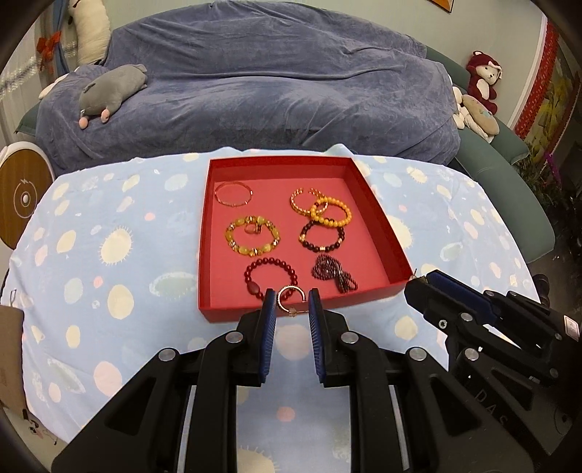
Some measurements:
1. Is the surface at (400, 180) at a shallower depth than the surface at (283, 332)? (Y/N)
N.
2. Is the surface at (240, 202) at a shallower depth than the surface at (290, 98)? (Y/N)
Y.
3. Is the surface at (394, 245) at a shallower depth than the surface at (404, 184)? (Y/N)
Y.
4. Under 10 centimetres from the camera, the surface at (234, 256)? (Y/N)
N.
5. Now find how far the surface at (404, 184) is from the surface at (400, 180).
1.4 centimetres.
6. what is distance between the surface at (234, 256) and the surface at (240, 202)
9.8 centimetres.
7. how far is the surface at (394, 245) from the surface at (290, 98) in real life
76.5 centimetres.
